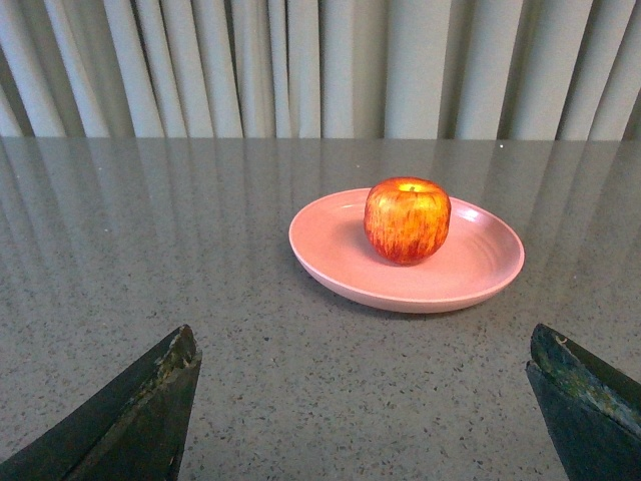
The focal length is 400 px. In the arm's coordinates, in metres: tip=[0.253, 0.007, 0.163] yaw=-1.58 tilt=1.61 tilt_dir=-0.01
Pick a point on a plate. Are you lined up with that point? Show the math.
Plate: at (479, 260)
Where the gripper would land if it went straight down: below the picture
Error right in the picture ≈ 0.126 m
Error up in the picture ≈ 0.209 m
Picture right, in the arm's axes = (cos(yaw), sin(yaw)) = (cos(-1.58), sin(-1.58)) = (-0.009, -1.000)
Picture up, in the arm's axes = (-sin(yaw), cos(yaw)) = (1.000, -0.009)
Move = error right · picture right + error up · picture up = 0.126 · (-0.009, -1.000) + 0.209 · (1.000, -0.009) = (0.208, -0.128) m
Target = tip + move = (0.253, 0.007) + (0.208, -0.128) = (0.461, -0.121) m
Distance to move = √(0.208² + (-0.128)²) = 0.244 m
Lined up (within 0.02 m)? 0.244 ≥ 0.02, so no
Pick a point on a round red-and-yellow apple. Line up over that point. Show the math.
Round red-and-yellow apple: at (408, 209)
Where the gripper would land if it went straight down: below the picture
Error right in the picture ≈ 0.056 m
Error up in the picture ≈ 0.193 m
Picture right, in the arm's axes = (cos(yaw), sin(yaw)) = (cos(-1.58), sin(-1.58)) = (-0.009, -1.000)
Picture up, in the arm's axes = (-sin(yaw), cos(yaw)) = (1.000, -0.009)
Move = error right · picture right + error up · picture up = 0.056 · (-0.009, -1.000) + 0.193 · (1.000, -0.009) = (0.192, -0.058) m
Target = tip + move = (0.253, 0.007) + (0.192, -0.058) = (0.445, -0.051) m
Distance to move = √(0.192² + (-0.058)²) = 0.201 m
Already lined up (within 0.02 m)? 0.201 ≥ 0.02, so no
